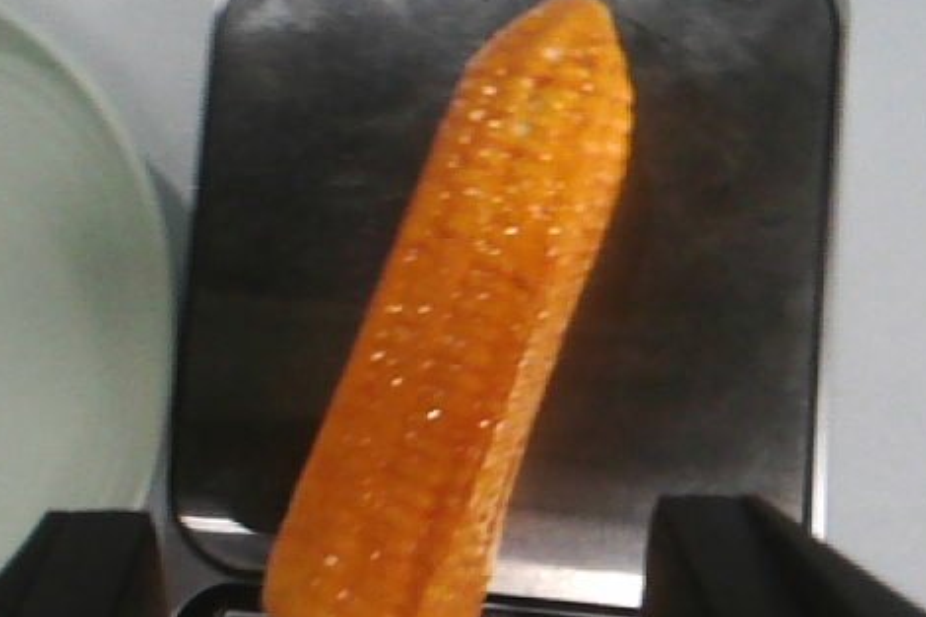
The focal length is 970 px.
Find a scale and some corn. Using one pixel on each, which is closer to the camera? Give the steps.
Scale: pixel (682, 393), depth ≈ 20.2 cm
Corn: pixel (383, 554), depth ≈ 16.9 cm
Depths: 16.9 < 20.2
Closer to the camera: corn
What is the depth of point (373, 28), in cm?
21.8
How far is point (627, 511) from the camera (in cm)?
20.2
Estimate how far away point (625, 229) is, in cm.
20.6
